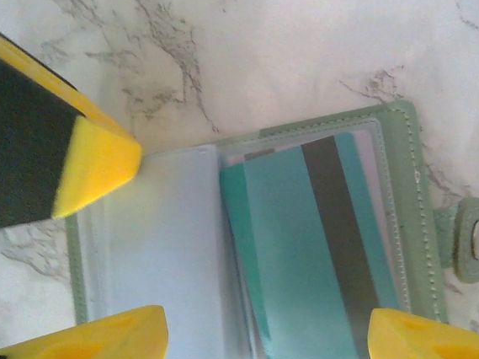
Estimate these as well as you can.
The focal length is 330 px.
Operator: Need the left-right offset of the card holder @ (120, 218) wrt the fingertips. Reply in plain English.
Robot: Taken left-right from the claw, the card holder @ (120, 218) is located 6.2 centimetres to the left.
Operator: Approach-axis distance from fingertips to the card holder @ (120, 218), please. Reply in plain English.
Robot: The approach depth from the fingertips to the card holder @ (120, 218) is about 5.3 centimetres.
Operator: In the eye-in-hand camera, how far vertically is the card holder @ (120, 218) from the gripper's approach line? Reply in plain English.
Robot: In the gripper's frame, the card holder @ (120, 218)'s up/down displacement from the approach line is 0.5 centimetres up.
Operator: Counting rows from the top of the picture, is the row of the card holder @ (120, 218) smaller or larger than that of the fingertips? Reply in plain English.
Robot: The row number is smaller for the card holder @ (120, 218).
